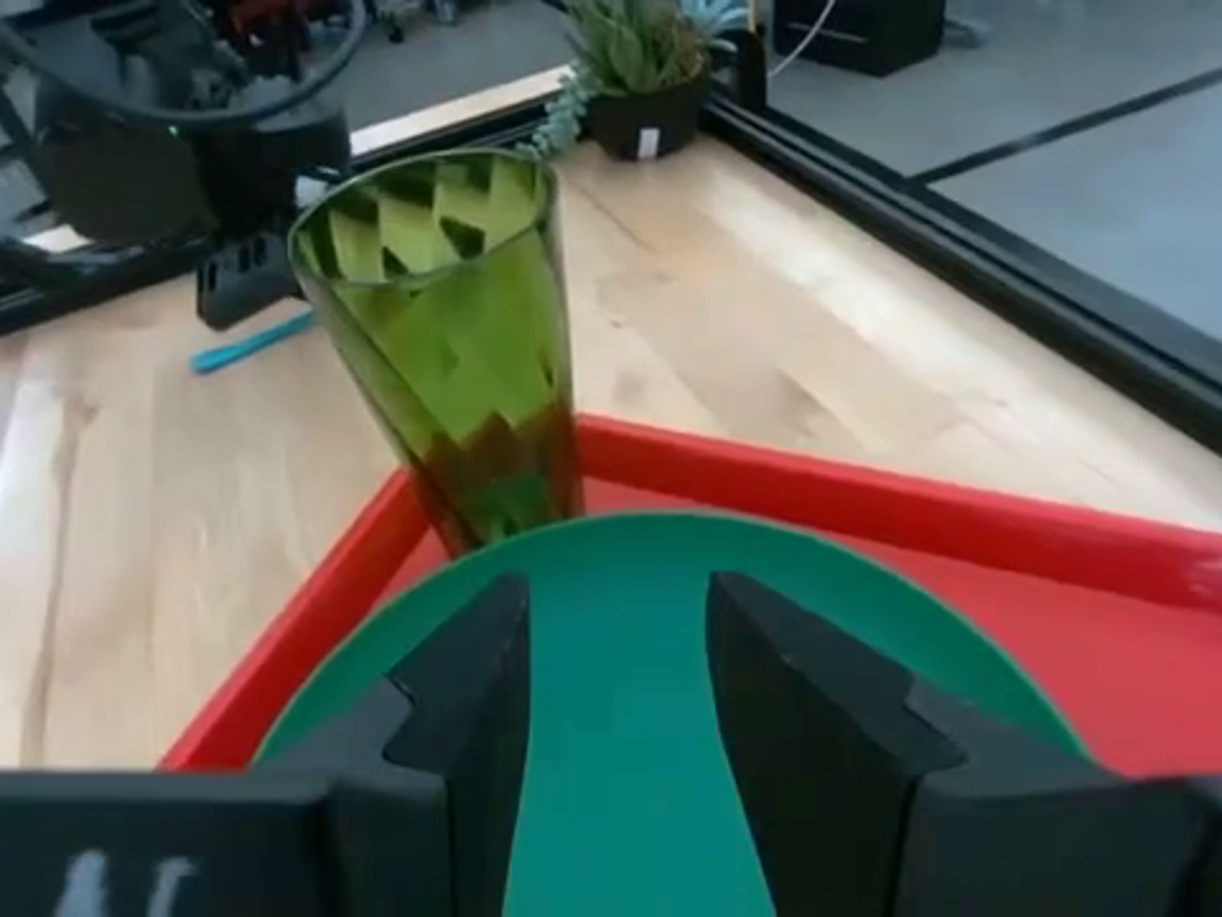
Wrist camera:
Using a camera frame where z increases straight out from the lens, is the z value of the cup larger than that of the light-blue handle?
no
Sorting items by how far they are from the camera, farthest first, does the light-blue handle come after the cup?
no
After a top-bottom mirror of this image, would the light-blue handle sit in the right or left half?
left
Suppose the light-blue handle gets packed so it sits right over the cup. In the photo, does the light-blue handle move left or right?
right
